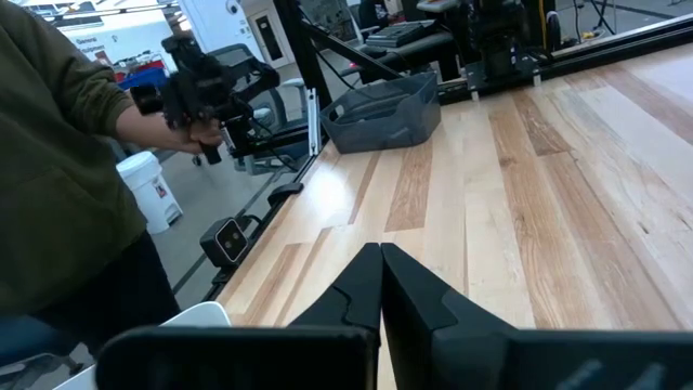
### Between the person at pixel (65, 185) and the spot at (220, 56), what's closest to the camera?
The person at pixel (65, 185).

